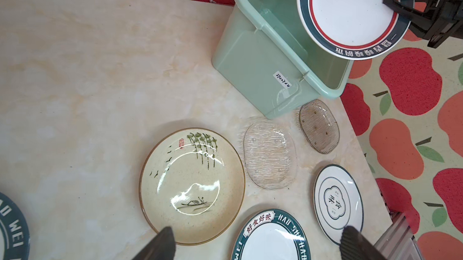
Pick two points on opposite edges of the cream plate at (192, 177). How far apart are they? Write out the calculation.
Real span ≈ 17.5 cm
Edge pixels: (146, 159), (238, 212)
Span in the image = √((238 - 146)² + (212 - 159)²) = 106 px
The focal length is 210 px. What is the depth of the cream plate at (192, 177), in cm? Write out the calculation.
Depth = focal length × real span / span in the image = 210 × 17.5 / 106 = 34.7 cm
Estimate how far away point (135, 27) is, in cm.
41.7
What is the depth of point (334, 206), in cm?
53.2
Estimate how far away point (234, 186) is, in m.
0.398
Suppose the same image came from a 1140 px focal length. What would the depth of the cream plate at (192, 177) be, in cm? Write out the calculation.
Depth = focal length × real span / span in the image = 1140 × 17.5 / 106 = 188.2 cm
